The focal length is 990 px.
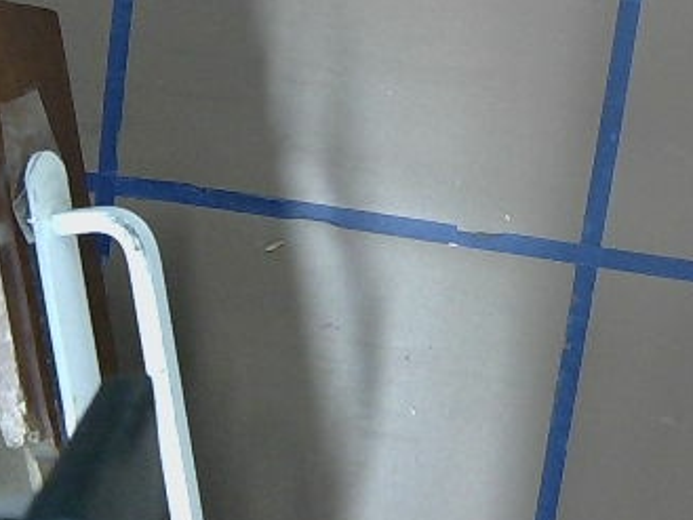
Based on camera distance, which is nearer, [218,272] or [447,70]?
[447,70]

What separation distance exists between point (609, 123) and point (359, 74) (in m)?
0.12

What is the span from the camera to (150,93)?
474mm

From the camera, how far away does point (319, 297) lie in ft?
1.58

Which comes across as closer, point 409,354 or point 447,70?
point 447,70

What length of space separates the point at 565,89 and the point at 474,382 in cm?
14.6

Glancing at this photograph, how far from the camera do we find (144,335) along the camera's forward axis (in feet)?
1.09

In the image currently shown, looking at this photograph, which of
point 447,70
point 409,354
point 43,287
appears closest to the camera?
point 43,287

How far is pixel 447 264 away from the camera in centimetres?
46.9

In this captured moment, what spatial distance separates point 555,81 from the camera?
44.5cm

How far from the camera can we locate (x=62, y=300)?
329mm

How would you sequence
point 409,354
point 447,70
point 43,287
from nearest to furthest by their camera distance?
point 43,287 < point 447,70 < point 409,354

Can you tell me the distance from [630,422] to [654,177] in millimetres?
117

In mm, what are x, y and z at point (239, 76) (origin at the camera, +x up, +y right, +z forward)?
(87, -51, 466)

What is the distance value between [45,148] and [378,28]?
0.601ft

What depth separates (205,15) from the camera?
462 mm

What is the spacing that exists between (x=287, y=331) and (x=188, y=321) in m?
0.05

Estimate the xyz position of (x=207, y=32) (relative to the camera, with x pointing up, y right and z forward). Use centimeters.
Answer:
(10.8, -6.6, 46.4)

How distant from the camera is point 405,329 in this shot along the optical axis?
47.8 cm

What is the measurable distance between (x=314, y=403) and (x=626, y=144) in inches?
7.66

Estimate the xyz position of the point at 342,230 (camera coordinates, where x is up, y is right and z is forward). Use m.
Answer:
(0.014, -0.002, 0.474)

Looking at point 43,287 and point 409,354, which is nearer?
point 43,287

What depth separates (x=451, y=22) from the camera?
44.6cm
